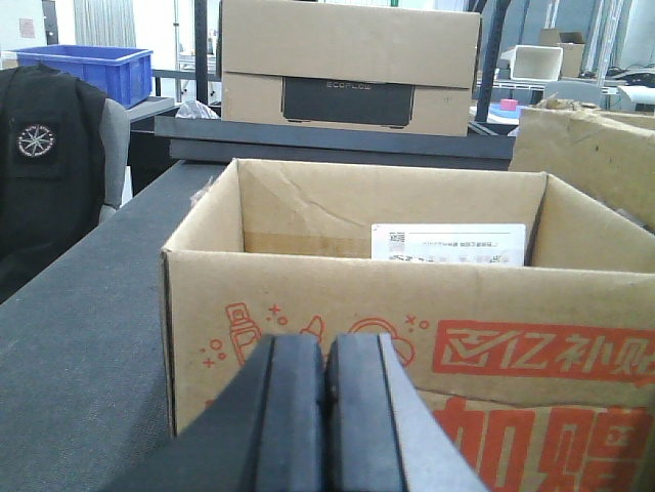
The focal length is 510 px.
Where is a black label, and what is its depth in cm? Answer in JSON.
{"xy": [348, 104], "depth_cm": 94.0}
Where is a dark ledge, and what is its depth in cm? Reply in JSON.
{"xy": [338, 144], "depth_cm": 93.5}
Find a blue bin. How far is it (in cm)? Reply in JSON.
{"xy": [87, 67], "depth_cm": 131.0}
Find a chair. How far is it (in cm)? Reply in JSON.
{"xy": [46, 165], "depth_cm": 98.9}
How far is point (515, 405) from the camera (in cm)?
19.9
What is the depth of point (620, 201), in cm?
27.0
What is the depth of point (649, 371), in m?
0.193
